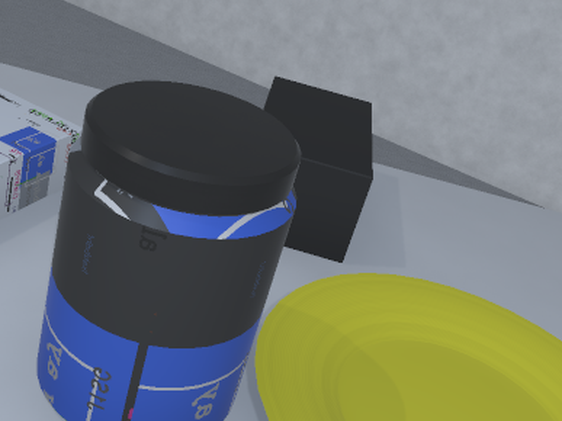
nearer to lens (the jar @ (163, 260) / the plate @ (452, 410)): The jar.
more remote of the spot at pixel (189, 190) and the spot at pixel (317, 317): The spot at pixel (317, 317).
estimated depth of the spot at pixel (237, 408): 32.7cm.
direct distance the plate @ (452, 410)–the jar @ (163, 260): 17.9cm.
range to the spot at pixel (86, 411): 28.0cm.
